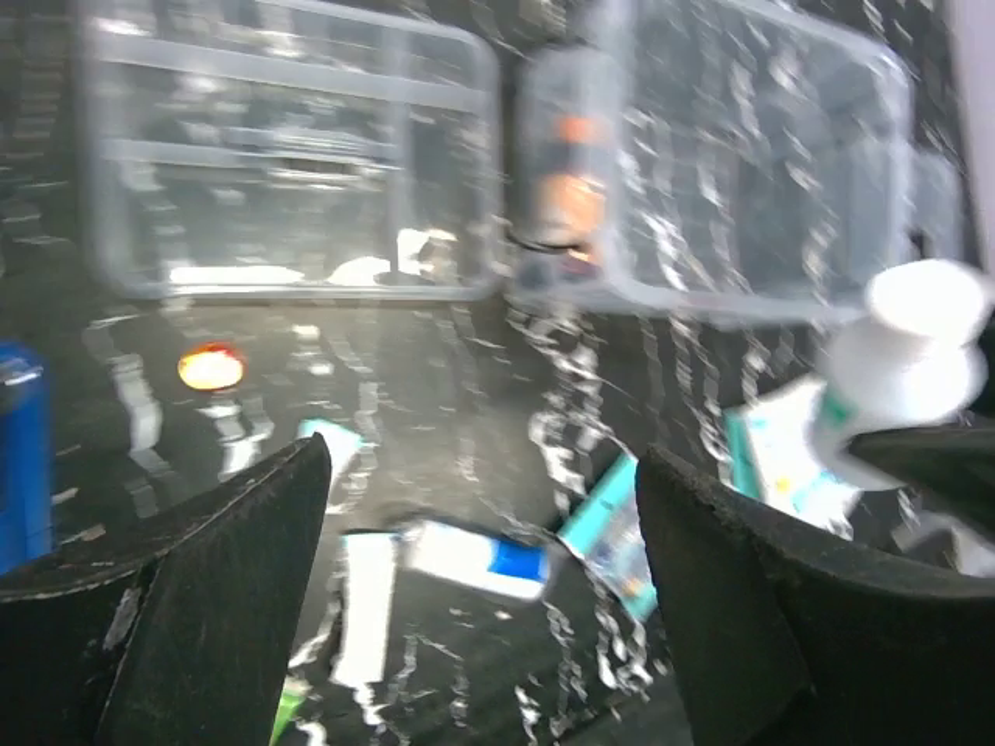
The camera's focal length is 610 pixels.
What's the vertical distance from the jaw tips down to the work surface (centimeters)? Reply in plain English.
The tips are 21.6 cm up.
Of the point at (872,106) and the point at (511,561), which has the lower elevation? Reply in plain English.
The point at (511,561) is lower.
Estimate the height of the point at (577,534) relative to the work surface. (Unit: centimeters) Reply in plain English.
Its height is 1.5 cm.
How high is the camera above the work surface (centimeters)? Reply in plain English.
The camera is at 35.3 cm.
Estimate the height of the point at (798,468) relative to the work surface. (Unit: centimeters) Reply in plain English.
It's 2.7 cm up.
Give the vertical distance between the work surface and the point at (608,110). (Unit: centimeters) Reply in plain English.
It's 11.7 cm up.
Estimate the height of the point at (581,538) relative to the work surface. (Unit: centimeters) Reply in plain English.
It's 1.6 cm up.
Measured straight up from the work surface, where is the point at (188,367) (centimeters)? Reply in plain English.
Its height is 0.0 cm.
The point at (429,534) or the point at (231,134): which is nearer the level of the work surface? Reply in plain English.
It's the point at (231,134).
